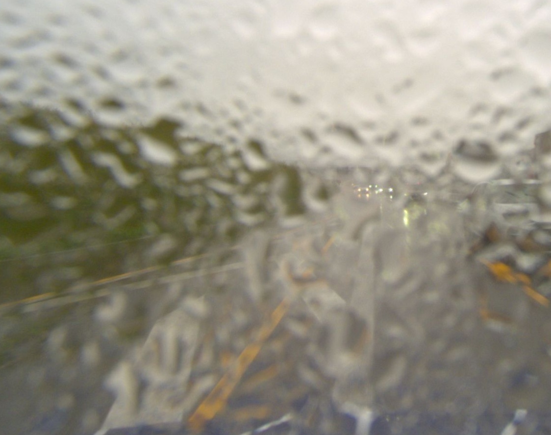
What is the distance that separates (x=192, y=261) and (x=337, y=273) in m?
4.23

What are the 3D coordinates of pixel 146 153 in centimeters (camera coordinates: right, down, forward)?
(-765, -412, 3043)

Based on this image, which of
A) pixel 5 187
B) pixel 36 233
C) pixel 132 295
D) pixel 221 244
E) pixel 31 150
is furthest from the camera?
pixel 31 150

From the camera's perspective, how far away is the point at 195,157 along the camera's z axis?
39.4 metres

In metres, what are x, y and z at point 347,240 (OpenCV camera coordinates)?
(2.26, 0.70, 13.35)

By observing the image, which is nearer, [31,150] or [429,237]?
[429,237]

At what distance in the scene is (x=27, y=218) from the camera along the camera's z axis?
18.6 meters

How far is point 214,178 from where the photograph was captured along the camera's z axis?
120ft

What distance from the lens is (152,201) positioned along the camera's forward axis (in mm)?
25319

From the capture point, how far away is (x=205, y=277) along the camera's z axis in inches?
362

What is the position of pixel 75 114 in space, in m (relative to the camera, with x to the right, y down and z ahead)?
(-11.70, -6.39, 30.30)

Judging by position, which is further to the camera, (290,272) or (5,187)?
(5,187)

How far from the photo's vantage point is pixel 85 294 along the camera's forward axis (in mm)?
8477

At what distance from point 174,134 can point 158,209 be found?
19.1 metres

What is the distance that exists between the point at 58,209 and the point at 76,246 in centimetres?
535

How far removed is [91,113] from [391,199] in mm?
26120

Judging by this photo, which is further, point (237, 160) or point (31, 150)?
point (237, 160)

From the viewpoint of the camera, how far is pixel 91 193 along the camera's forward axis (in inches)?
886

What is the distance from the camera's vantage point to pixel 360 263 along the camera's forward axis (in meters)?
9.48

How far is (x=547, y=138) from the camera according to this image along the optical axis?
791 inches

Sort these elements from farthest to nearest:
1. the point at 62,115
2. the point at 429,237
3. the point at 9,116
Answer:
the point at 62,115 > the point at 9,116 > the point at 429,237

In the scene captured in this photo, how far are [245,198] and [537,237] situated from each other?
28826 millimetres

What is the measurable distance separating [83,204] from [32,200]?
209 cm
